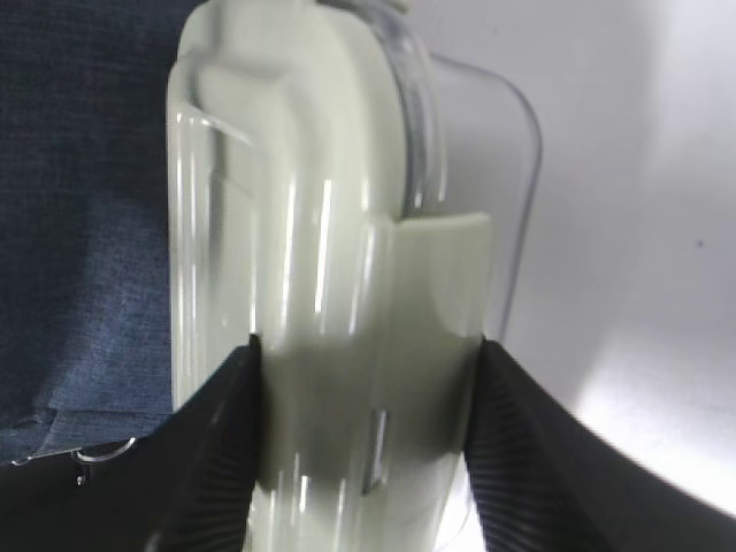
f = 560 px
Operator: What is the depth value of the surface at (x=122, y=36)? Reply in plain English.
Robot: That's 16.1 centimeters.
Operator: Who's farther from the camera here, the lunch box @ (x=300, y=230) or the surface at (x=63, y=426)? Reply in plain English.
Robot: That would be the surface at (x=63, y=426).
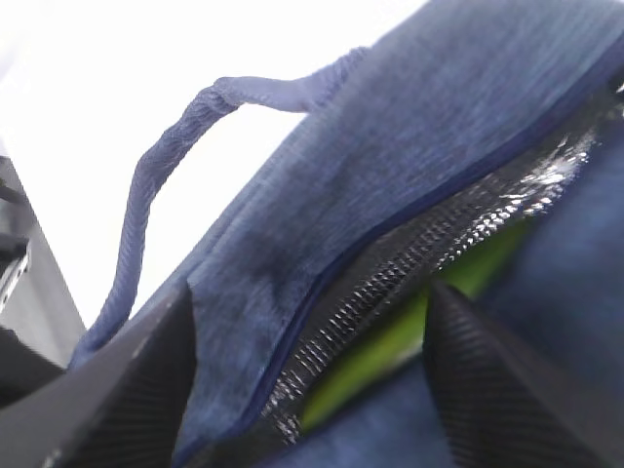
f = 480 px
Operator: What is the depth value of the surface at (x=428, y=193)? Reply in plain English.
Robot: That's 14.2 centimeters.
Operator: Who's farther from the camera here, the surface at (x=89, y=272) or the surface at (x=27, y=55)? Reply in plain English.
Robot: That would be the surface at (x=27, y=55).
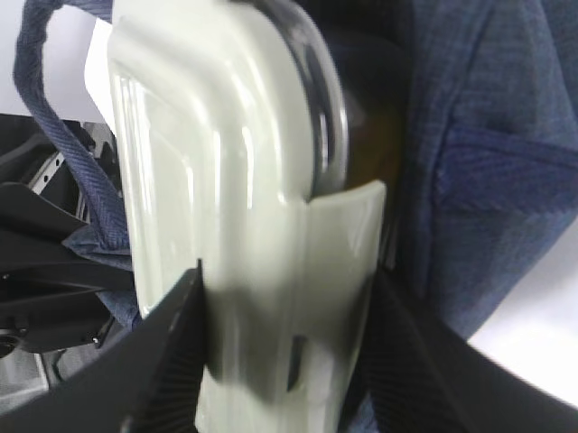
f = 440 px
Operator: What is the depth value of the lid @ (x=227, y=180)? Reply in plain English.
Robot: That's 9.2 centimeters.
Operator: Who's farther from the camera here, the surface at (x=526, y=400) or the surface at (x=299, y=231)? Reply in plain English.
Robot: That would be the surface at (x=299, y=231).
